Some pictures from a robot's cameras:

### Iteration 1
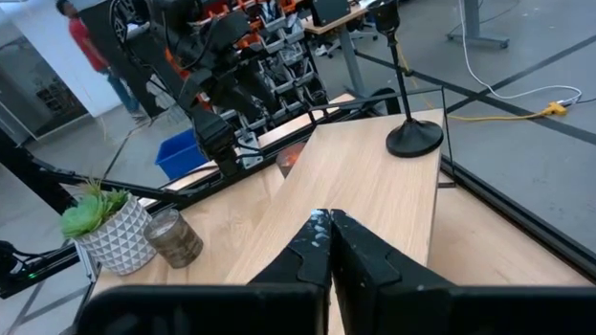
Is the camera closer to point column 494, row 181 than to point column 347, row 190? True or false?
false
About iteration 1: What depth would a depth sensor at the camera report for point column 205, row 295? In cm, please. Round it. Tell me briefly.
Roughly 3 centimetres from the viewpoint.

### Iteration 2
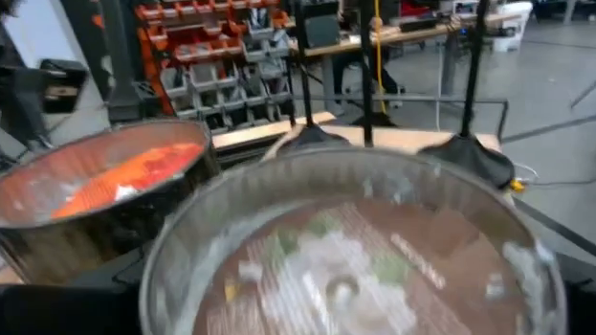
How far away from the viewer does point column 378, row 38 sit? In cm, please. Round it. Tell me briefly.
Somewhere near 238 centimetres.
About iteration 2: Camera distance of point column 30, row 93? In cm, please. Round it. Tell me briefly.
Close to 25 centimetres.
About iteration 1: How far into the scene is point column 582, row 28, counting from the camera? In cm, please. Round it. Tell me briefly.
Close to 253 centimetres.
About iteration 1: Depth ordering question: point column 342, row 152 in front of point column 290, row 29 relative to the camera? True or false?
true
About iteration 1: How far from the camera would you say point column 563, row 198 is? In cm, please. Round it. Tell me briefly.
Around 137 centimetres.
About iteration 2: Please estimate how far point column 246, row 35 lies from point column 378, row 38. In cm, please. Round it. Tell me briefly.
Approximately 101 centimetres.
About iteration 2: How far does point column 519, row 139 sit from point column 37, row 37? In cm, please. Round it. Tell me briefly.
About 569 centimetres, straight-line.
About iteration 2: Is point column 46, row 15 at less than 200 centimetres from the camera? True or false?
false
